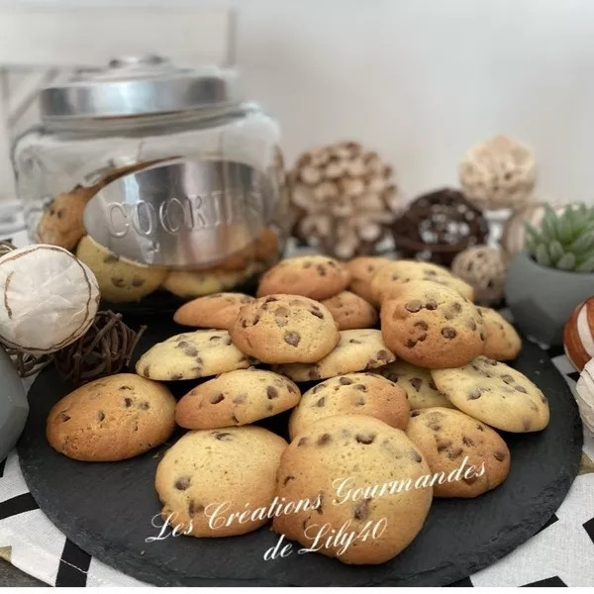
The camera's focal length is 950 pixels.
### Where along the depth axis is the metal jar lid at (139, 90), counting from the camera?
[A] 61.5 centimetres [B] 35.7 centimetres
A

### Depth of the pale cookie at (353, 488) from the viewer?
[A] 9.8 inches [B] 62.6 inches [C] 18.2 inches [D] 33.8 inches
C

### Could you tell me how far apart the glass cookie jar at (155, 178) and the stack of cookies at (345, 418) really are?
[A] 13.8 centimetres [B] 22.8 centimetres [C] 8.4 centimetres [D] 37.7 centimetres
B

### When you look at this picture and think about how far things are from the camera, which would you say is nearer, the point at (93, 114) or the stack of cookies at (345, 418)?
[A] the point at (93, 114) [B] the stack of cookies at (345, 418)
B

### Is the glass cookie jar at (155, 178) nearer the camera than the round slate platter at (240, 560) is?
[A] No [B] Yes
A

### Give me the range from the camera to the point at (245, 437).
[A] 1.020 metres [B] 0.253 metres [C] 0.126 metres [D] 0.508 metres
D

